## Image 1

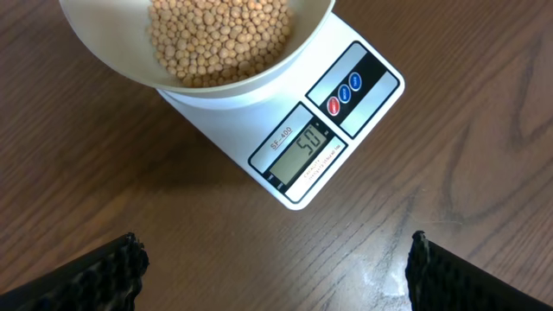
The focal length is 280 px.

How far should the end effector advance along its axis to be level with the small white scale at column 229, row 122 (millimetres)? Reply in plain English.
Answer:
Counting only the direction the gripper points, the small white scale at column 229, row 122 is ahead of the jaw tips by 153 mm.
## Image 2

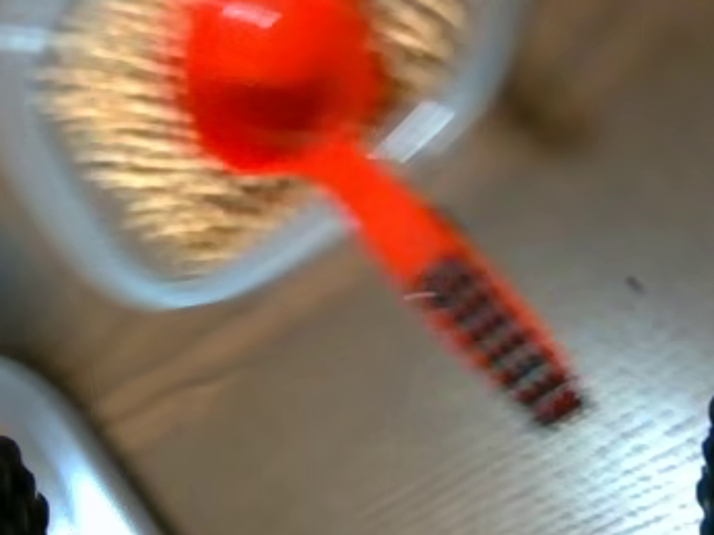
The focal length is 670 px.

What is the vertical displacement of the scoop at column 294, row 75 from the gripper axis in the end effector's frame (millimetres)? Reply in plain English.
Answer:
In the gripper frame, the vertical correction needed to align with the scoop at column 294, row 75 is 35 mm up.
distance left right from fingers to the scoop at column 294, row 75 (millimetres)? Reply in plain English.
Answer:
Lining my fingers up with the scoop at column 294, row 75 takes a sideways move of 17 mm left.
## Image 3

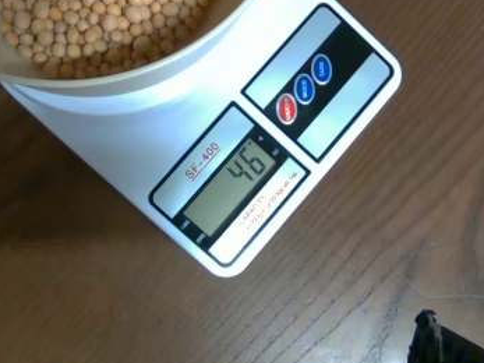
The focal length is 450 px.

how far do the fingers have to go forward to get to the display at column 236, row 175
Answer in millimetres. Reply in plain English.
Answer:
Only counting the approach direction, the display at column 236, row 175 is forward of the fingertip plane by 145 mm.
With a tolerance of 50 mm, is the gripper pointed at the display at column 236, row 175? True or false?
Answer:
True
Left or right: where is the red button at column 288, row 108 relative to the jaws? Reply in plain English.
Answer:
Compared with the jaws, the red button at column 288, row 108 is off to the right.
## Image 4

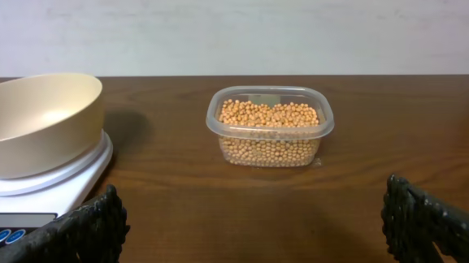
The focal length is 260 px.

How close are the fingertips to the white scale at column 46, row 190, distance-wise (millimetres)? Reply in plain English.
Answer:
From the fingertips, the distance to the white scale at column 46, row 190 comes to 301 mm.
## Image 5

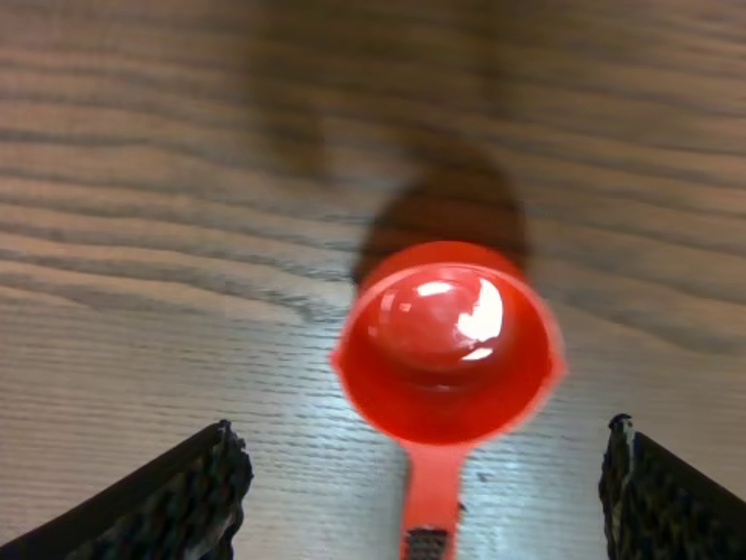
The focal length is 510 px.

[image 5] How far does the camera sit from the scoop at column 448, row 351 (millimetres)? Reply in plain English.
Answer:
Relative to the camera, the scoop at column 448, row 351 sits at a depth of 176 mm.
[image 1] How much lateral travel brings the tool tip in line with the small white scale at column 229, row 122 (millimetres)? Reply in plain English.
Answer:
The arm's lateral step to align the jaws with the small white scale at column 229, row 122 is 42 mm left.
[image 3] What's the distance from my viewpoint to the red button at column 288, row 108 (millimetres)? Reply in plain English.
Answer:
The red button at column 288, row 108 appears at a camera distance of 241 mm.
